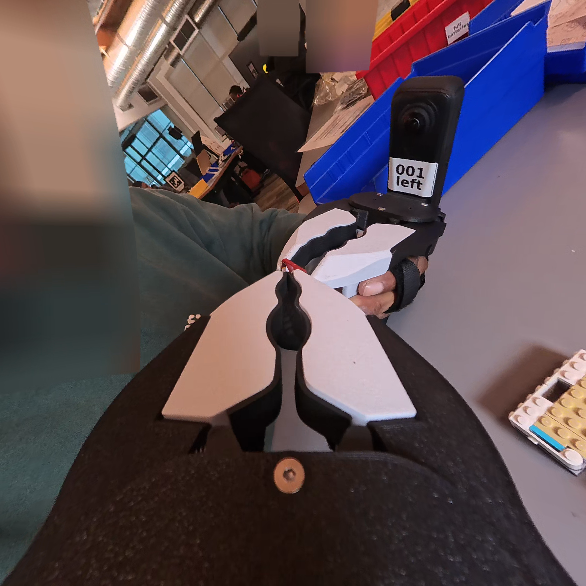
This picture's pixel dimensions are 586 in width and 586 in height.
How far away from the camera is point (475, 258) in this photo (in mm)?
279

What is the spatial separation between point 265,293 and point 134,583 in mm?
81

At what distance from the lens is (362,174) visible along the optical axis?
1.687 feet

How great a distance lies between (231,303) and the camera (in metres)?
0.102

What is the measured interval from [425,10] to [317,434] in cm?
99.8

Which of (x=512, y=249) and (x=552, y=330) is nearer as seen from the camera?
(x=552, y=330)

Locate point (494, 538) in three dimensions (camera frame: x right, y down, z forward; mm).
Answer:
(32, 39, 43)

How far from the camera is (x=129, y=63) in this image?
430.8 centimetres

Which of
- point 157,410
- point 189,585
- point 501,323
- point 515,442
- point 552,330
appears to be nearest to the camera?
point 189,585

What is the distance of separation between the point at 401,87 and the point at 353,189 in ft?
1.127

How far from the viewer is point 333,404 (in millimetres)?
67

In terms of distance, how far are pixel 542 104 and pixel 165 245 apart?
1.739 ft

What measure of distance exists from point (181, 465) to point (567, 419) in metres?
0.213

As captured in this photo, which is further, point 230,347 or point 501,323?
point 501,323

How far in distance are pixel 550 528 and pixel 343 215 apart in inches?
8.82

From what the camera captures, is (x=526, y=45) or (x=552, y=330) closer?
(x=552, y=330)

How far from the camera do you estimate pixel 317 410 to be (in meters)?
0.070

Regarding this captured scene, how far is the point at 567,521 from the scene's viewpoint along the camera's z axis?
14.8 cm

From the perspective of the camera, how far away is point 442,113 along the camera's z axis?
17.5cm

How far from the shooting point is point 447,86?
0.549 feet

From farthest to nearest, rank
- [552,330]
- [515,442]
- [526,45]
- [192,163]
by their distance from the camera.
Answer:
1. [192,163]
2. [526,45]
3. [552,330]
4. [515,442]

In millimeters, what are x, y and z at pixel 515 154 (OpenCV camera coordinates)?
(276, -172, 330)

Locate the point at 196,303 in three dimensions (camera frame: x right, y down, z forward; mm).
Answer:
(-115, 12, 312)
